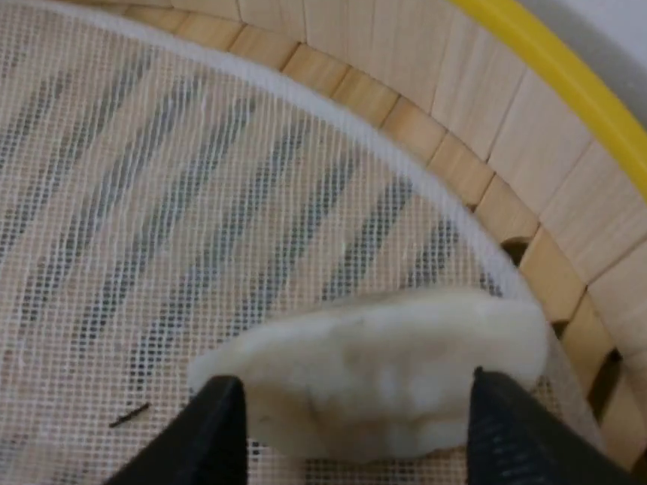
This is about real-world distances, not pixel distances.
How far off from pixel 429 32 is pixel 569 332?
6.8 cm

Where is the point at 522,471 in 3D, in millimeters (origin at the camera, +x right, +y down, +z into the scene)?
(26, 30, 89)

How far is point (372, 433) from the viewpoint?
0.129 metres

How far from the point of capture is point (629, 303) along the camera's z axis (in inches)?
5.14

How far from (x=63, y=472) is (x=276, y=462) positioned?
3.9cm

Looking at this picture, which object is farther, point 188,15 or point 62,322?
point 188,15

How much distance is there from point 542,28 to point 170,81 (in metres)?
0.081

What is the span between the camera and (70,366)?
0.441 feet

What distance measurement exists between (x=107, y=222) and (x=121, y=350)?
0.028 m

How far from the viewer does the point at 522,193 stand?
0.473 feet

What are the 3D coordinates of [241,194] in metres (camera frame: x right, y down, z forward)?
(-0.018, -0.010, 0.148)

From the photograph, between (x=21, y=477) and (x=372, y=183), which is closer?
(x=21, y=477)

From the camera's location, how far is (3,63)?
0.156 metres

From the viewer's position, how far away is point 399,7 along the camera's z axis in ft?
0.461

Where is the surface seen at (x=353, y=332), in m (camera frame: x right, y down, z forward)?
(0.006, 0.017, 0.126)

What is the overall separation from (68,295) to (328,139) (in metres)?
0.064

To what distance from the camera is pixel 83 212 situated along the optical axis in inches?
5.73

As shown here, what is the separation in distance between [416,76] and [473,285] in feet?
0.156

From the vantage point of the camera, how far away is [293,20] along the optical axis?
0.154 metres

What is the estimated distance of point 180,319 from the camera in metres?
0.138
